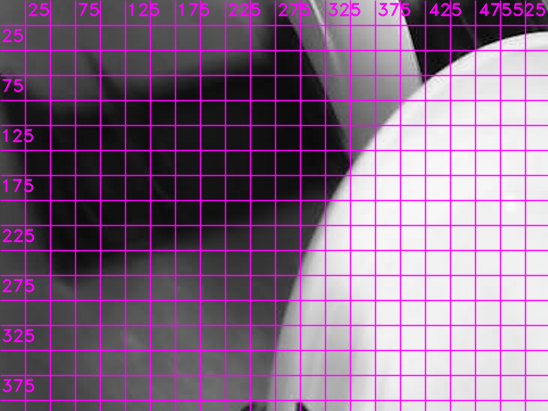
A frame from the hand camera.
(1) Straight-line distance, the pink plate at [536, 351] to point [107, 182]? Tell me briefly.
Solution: Just about 33.4cm.
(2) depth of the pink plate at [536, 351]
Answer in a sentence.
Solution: It's 20.0cm away.
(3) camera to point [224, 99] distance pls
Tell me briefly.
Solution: Estimated at 50.7cm.
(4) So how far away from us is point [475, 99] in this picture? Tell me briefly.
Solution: Maybe 19.4cm.
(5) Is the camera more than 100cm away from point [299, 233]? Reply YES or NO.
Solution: NO
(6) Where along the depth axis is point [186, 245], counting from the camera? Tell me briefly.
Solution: Around 46.7cm.
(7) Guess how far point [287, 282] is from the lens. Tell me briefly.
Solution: Around 46.0cm.
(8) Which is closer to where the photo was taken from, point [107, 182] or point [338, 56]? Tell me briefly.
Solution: Looks like point [338, 56].
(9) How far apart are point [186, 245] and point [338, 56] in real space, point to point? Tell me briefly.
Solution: About 18.1cm.
